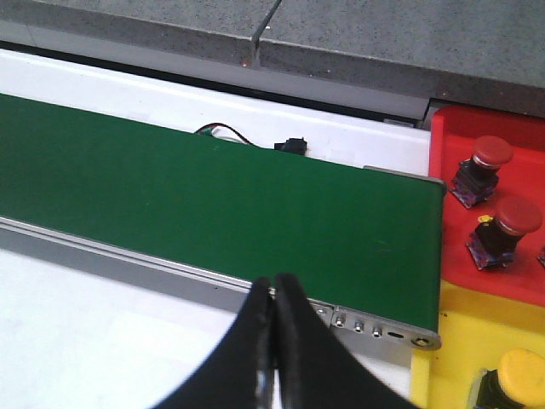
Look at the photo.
In the left-right direction, how far is the yellow tray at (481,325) from the fingers (centimetres)? No need to be exact. Answer: 18 cm to the right
Teleop check: in the wrist view, should I jog up or down to line up with the yellow tray, and how far (centimetres)? No need to be exact. Answer: 17 cm down
Say whether the arm needs to shift left or right to align with the red button at (490,149). Answer: right
Does the TCP fall short of the yellow tray after 40 cm along its heading? True or false? Answer: false
Along the gripper's forward direction, how far do the fingertips have left to the red button at (490,149) (centimetres)? No need to be exact. Answer: 31 cm
